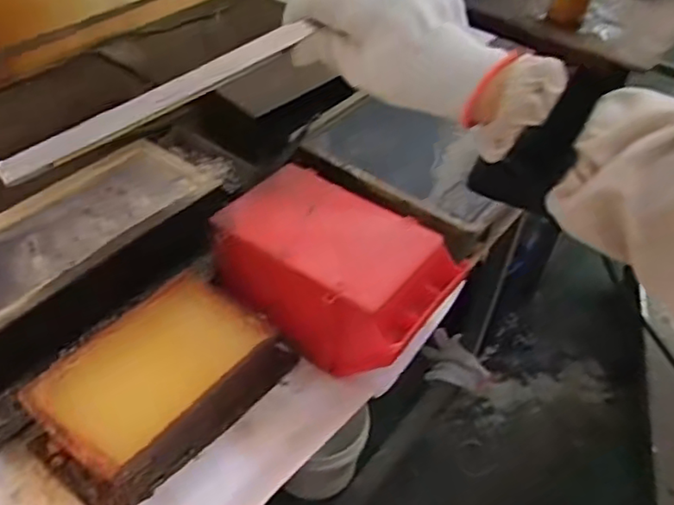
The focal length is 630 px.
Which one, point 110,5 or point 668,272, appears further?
point 110,5

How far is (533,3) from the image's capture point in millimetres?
1611

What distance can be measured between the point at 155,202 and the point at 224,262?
122 mm

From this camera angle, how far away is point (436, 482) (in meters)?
1.45

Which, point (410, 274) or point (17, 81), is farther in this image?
point (17, 81)

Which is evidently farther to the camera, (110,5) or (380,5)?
(110,5)

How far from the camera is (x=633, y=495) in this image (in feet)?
4.28

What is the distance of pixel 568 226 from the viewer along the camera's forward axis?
38.7cm

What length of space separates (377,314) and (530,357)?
4.635 ft

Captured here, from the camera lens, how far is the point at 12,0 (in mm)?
1042

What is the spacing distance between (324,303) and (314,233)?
0.263 ft

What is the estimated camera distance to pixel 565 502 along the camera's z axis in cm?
133.0

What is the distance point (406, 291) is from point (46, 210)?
411 millimetres

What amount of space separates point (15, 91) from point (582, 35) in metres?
1.20

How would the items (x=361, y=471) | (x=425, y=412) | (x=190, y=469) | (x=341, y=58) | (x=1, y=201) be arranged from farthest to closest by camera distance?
(x=425, y=412) > (x=361, y=471) > (x=1, y=201) > (x=190, y=469) > (x=341, y=58)

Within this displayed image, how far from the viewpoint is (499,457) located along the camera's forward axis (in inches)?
62.86

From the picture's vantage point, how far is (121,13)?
47.70 inches

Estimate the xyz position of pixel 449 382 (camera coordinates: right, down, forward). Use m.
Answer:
(0.278, 0.323, 1.538)

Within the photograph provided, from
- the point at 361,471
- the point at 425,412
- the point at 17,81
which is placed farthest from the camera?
the point at 425,412

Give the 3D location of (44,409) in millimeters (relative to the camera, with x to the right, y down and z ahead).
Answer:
(-252, 135, 536)

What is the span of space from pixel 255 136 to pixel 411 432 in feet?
2.83

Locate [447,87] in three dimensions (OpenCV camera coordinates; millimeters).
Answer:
(69, -103, 392)

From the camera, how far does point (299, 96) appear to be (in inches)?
33.44
